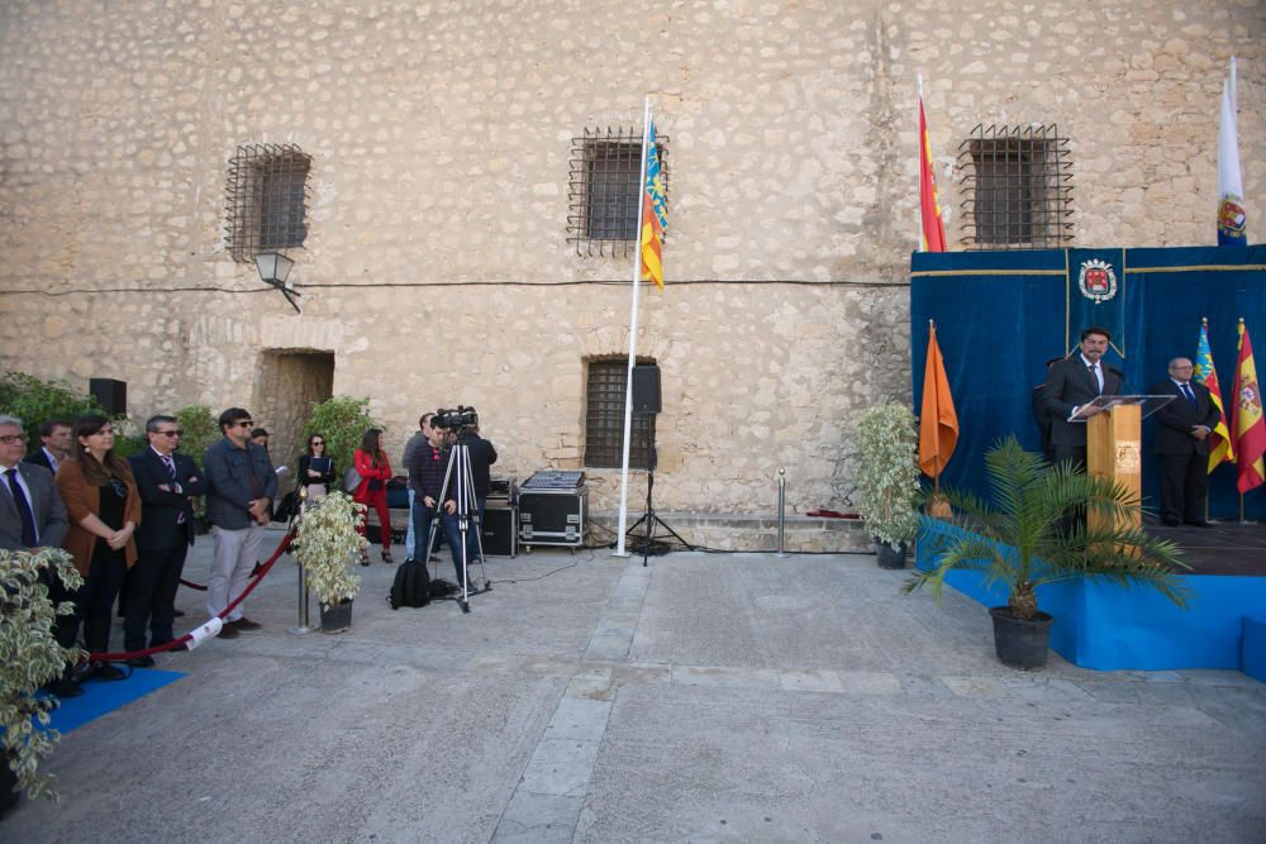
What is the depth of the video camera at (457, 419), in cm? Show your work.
Endpoints: (431, 422), (478, 415)
Real size ≈ 39.2 cm
Apparent size = √((478 - 431)² + (422 - 415)²) = 48 px
Focal length ≈ 680 px
Distance = focal length × real size / apparent size = 680 × 39.2 / 48 = 555.3 cm
